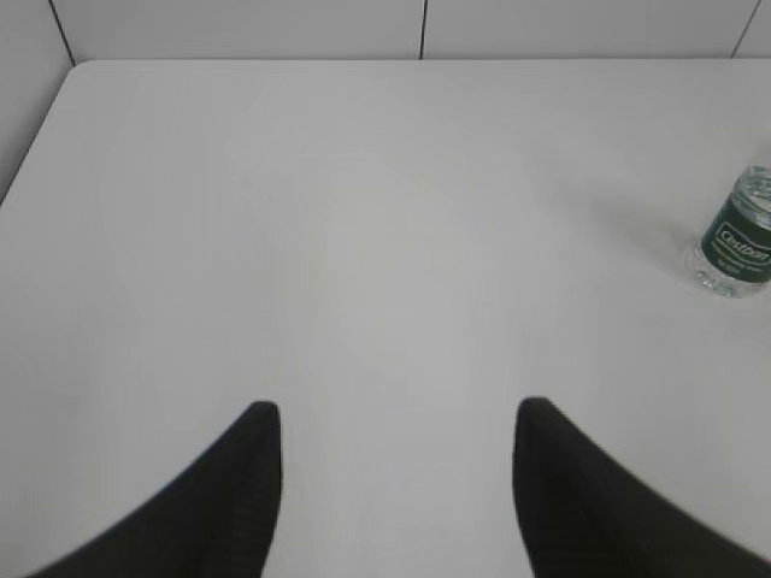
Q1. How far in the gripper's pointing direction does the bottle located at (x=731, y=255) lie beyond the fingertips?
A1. Approx. 30.7 cm.

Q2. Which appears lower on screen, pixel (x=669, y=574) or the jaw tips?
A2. Pixel (x=669, y=574).

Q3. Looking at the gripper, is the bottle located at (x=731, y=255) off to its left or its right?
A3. Right.

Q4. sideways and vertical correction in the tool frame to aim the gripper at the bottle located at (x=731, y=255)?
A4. 24.4 cm right / 6.9 cm down.

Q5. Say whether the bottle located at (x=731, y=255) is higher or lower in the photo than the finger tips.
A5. Higher.

